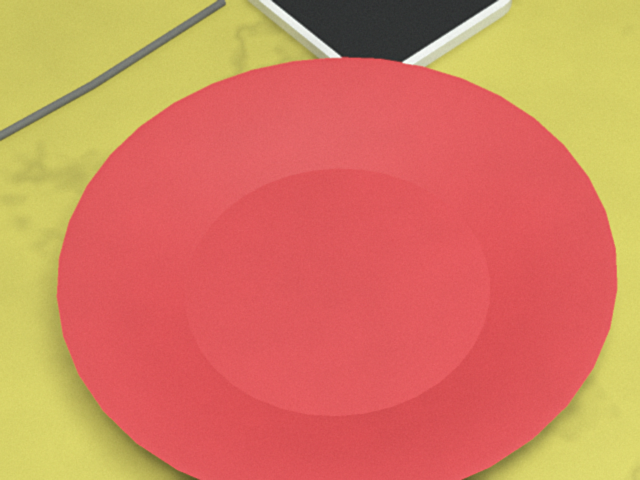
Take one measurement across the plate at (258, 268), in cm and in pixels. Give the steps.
Real span ≈ 16.6 cm
Edge pixels: (58, 268), (616, 268)
Span in pixels = 616 - 58 = 558 px
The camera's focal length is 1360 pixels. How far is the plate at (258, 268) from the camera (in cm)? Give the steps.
Distance = focal length · real span / span in pixels = 1360 · 16.6 / 558 = 40.5 cm
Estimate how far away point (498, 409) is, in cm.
37.9
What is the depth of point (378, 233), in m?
0.432
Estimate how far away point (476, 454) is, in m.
0.366
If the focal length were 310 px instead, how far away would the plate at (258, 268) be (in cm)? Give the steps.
Distance = focal length · real span / span in pixels = 310 · 16.6 / 558 = 9.2 cm
